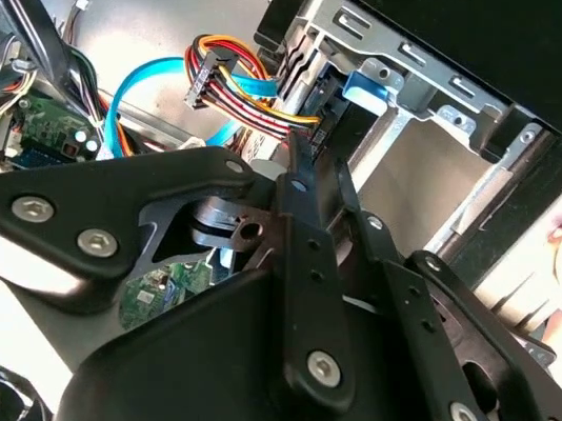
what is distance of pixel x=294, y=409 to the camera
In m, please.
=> It's roughly 0.062 m from the lens.
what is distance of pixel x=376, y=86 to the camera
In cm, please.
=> 15.4 cm.
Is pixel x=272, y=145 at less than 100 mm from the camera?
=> no
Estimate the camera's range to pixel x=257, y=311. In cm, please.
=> I'd estimate 7.9 cm.
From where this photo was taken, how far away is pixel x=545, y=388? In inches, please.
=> Its depth is about 3.5 in.
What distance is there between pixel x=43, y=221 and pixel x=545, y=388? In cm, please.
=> roughly 10.4 cm
